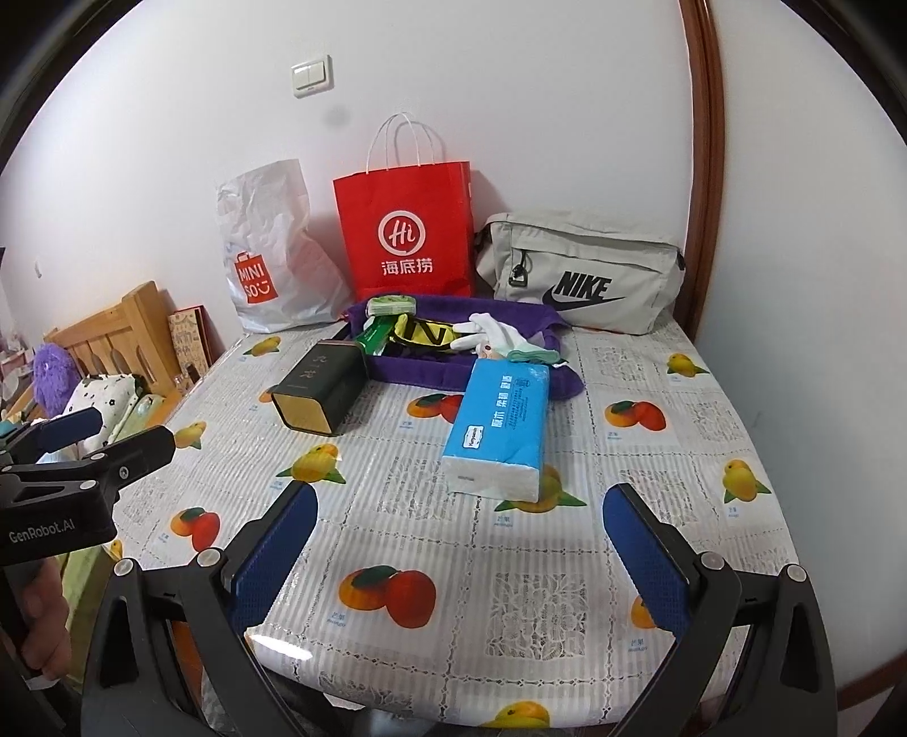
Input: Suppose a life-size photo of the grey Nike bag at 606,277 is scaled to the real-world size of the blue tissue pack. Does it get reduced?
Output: yes
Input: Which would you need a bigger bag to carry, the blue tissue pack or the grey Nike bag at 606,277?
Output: the grey Nike bag
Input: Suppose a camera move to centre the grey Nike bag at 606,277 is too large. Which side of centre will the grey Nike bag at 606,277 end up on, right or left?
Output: left
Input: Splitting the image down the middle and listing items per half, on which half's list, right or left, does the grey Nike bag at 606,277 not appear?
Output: left
